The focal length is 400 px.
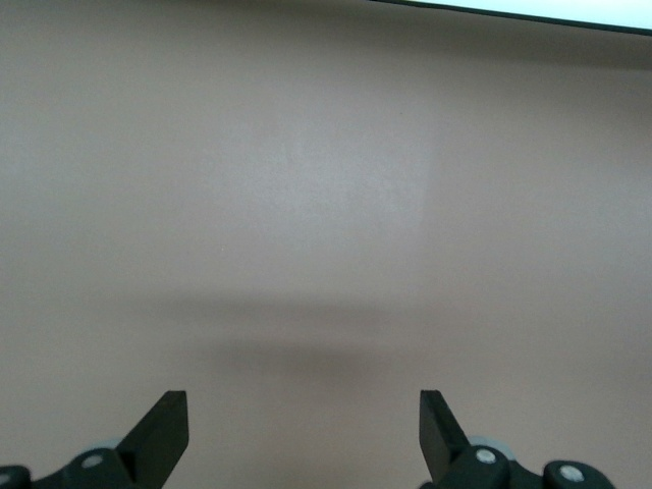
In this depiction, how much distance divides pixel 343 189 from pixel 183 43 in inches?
11.45

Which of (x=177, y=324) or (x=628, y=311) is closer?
(x=177, y=324)

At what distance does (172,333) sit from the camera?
54.2 centimetres

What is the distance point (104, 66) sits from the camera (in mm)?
521

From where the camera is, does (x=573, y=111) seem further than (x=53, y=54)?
Yes

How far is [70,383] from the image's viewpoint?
21.12 inches

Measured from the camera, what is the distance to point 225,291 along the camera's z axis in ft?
1.786

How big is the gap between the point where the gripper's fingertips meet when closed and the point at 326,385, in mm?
415

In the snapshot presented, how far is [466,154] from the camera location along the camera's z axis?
1.828 ft

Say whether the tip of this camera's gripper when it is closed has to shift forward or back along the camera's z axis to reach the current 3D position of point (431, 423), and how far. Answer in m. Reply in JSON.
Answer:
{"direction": "back", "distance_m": 0.033}

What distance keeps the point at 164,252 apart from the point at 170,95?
0.694 ft

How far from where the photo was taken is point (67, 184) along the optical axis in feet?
1.722

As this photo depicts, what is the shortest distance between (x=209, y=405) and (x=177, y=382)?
0.055 m

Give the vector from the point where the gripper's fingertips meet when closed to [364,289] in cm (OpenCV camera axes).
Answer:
(6.0, -0.5, 39.2)

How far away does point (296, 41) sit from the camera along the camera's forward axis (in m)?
0.535

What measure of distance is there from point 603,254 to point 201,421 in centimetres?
63.0

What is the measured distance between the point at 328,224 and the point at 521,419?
1.328 ft

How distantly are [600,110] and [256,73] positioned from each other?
495 mm

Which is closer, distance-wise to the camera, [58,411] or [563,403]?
[58,411]

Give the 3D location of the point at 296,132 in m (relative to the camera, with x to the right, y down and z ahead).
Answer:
(-0.044, -0.159, 0.541)

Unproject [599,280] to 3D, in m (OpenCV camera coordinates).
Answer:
(0.400, 0.047, 0.579)

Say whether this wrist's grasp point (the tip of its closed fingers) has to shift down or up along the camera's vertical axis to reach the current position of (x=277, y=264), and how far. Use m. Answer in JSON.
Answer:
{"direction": "up", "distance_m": 0.041}

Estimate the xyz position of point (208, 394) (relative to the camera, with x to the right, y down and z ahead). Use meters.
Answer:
(-0.169, 0.203, 0.548)

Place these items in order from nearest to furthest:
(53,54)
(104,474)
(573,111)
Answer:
(104,474), (53,54), (573,111)

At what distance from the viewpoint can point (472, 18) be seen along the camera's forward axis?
0.548 m

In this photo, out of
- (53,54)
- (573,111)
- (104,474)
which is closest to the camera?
(104,474)

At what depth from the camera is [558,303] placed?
576 millimetres
